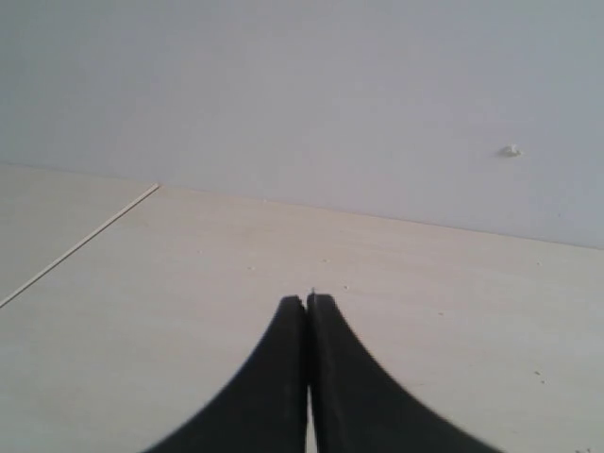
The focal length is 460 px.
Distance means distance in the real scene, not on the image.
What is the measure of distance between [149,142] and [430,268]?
473mm

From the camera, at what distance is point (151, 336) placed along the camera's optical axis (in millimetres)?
443

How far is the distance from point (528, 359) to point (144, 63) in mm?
618

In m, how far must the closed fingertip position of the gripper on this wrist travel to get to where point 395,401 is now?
0.051

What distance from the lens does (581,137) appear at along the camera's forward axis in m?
0.608

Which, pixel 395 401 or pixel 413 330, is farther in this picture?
pixel 413 330

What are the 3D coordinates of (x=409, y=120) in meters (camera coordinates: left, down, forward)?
(-0.151, -0.118, 0.645)

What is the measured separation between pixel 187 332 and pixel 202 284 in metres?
0.083

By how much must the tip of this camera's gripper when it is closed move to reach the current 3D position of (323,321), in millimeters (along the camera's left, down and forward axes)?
(-3, -7, -20)

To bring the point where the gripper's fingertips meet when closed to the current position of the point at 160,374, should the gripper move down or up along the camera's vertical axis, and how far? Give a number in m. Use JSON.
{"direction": "down", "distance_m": 0.112}

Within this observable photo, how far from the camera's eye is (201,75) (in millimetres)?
677

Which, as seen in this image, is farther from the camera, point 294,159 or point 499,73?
point 294,159

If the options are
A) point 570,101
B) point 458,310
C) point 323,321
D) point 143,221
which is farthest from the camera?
point 143,221

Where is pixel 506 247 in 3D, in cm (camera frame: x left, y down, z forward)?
(-28.9, 5.9, 65.7)

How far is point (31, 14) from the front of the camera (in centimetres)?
68.8

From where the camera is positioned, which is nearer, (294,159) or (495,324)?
(495,324)

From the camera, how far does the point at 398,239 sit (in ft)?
2.167

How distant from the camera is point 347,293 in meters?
0.530

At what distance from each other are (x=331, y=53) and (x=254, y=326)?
372mm

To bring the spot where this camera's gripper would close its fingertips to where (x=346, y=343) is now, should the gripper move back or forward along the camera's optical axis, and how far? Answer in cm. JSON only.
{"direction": "back", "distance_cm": 3.0}

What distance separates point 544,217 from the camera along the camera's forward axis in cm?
66.9

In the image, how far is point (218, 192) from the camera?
76.9 cm

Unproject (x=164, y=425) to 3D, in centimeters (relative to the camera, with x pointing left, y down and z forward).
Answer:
(10.3, 16.6, 35.5)

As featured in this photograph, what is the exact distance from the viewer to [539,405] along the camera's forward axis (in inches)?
15.59

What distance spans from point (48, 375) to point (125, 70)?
0.462 m

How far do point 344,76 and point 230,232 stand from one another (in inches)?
10.46

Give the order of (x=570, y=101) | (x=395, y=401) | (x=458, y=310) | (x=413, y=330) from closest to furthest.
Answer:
1. (x=395, y=401)
2. (x=413, y=330)
3. (x=458, y=310)
4. (x=570, y=101)
